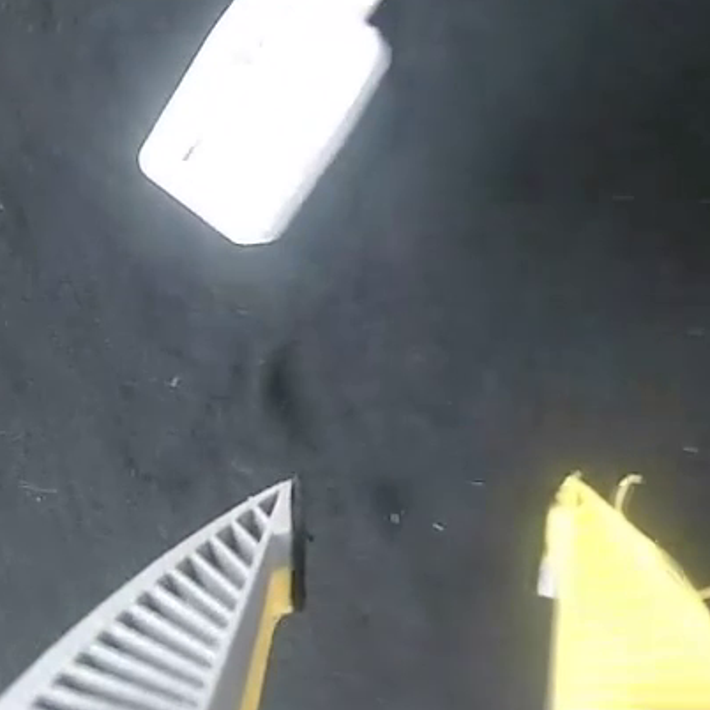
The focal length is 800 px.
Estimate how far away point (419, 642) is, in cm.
20.8
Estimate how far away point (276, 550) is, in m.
0.115
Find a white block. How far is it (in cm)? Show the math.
Pixel: (264, 106)
Edges: (203, 44), (345, 138)
Size in the image = √((345 - 203)² + (138 - 44)²) = 170 px
Actual size ≈ 3.1 cm
Distance from the camera = focal length × actual size / size in the image = 800 × 3.1 / 170 = 14.6 cm
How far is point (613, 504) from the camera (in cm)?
18.8
